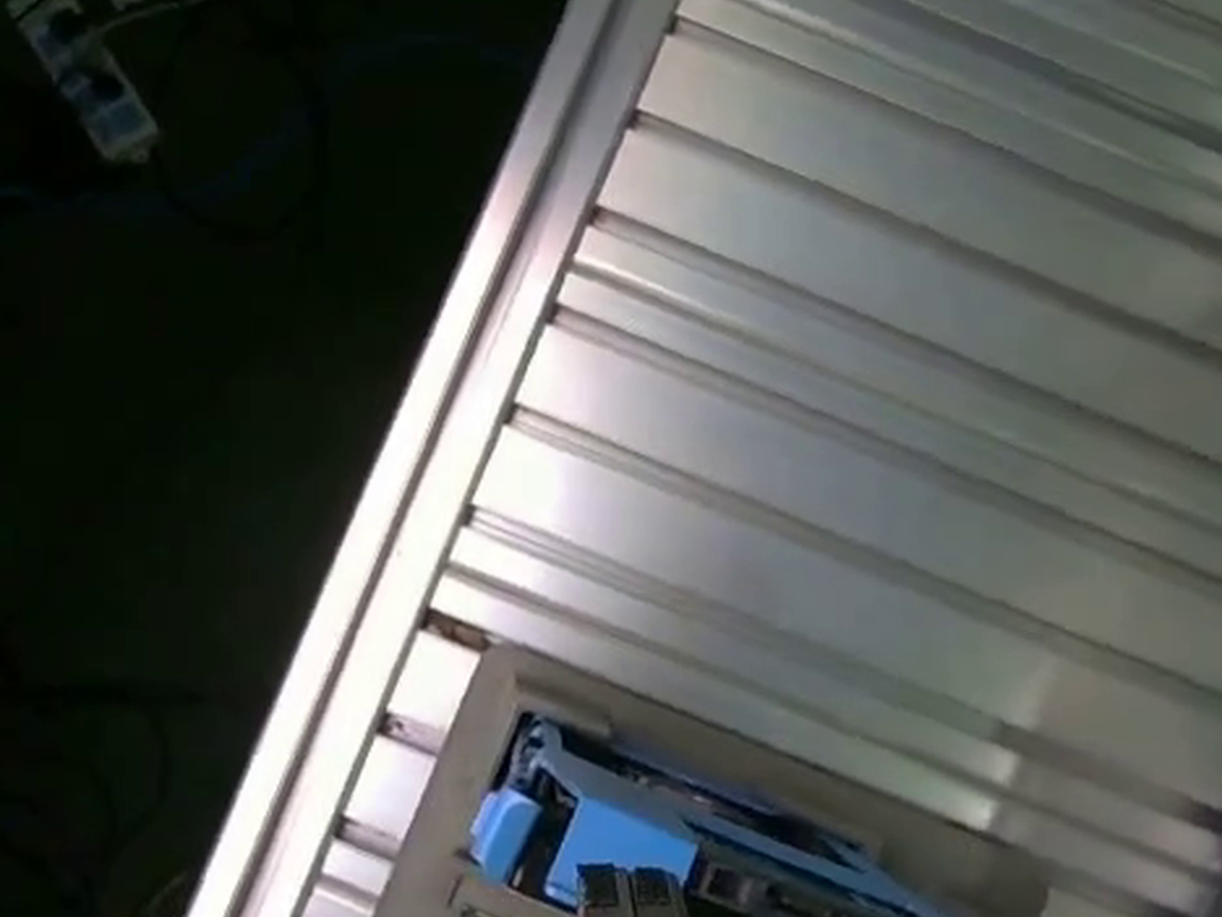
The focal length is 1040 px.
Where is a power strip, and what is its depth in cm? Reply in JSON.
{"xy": [79, 74], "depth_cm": 116.4}
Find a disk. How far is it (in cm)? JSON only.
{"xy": [774, 863], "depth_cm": 23.5}
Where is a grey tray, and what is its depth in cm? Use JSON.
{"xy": [466, 779], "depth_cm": 35.5}
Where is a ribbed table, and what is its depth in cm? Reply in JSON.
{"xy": [985, 325], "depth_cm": 37.7}
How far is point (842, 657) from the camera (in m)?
0.37
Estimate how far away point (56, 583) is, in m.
1.16
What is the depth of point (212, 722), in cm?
116.7
